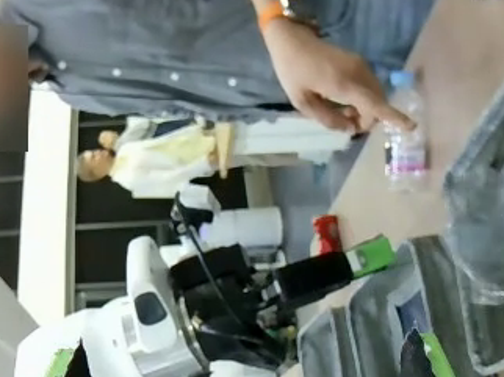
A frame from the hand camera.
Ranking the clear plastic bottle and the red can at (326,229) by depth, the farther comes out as the red can.
